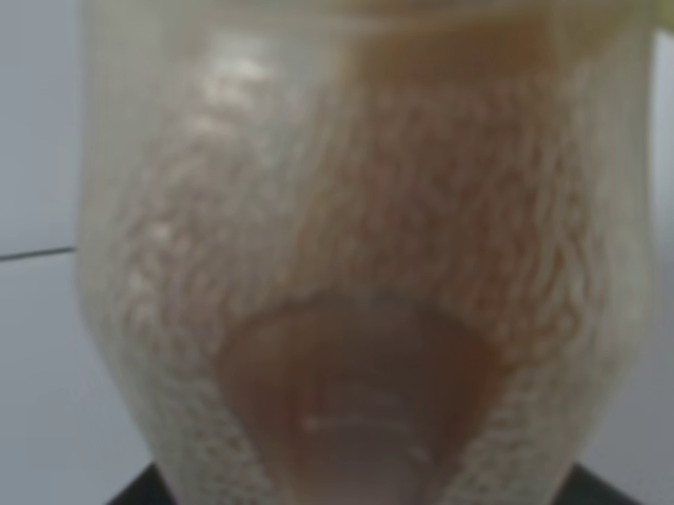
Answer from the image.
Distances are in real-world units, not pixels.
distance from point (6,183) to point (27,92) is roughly 4.3 centimetres
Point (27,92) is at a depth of 28.2 centimetres.
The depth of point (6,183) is 29.4 centimetres.
